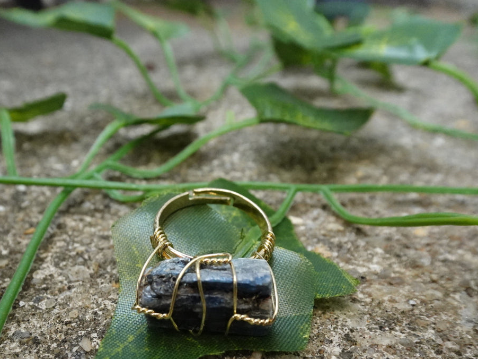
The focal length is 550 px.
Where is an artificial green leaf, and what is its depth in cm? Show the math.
Location: (186, 347)
Opposite edges: (116, 307), (314, 274)
Size in the image = sqrt((314 - 116)^2 + (307 - 274)^2) = 201 px
Actual size ≈ 3.6 cm
Distance from the camera = focal length * actual size / size in the image = 550 * 3.6 / 201 = 9.9 cm
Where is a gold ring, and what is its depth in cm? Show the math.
Location: (219, 269)
Opposite edges: (145, 262), (276, 292)
Size in the image = sqrt((276 - 145)^2 + (292 - 262)^2) = 134 px
Actual size ≈ 2.3 cm
Distance from the camera = focal length * actual size / size in the image = 550 * 2.3 / 134 = 9.4 cm
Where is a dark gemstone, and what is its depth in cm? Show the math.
Location: (214, 295)
Opposite edges: (139, 293), (272, 297)
Size in the image = sqrt((272 - 139)^2 + (297 - 293)^2) = 133 px
Actual size ≈ 2.2 cm
Distance from the camera = focal length * actual size / size in the image = 550 * 2.2 / 133 = 9.1 cm
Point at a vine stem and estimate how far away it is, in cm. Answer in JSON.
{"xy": [191, 184], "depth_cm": 13.0}
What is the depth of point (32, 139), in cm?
16.7
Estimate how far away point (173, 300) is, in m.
0.092
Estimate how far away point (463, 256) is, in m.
0.125
